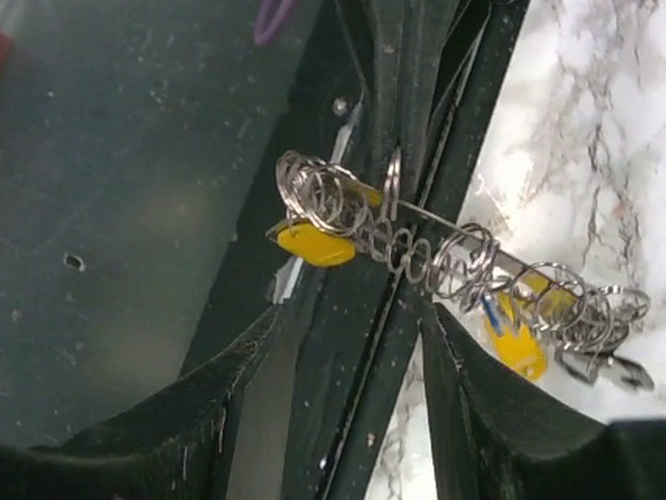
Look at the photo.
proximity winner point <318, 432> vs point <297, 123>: Point <318, 432>
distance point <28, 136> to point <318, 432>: 38.7 centimeters
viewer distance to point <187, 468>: 7.0 centimeters
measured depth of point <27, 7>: 62.5 centimeters
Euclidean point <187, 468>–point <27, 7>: 67.9 centimeters
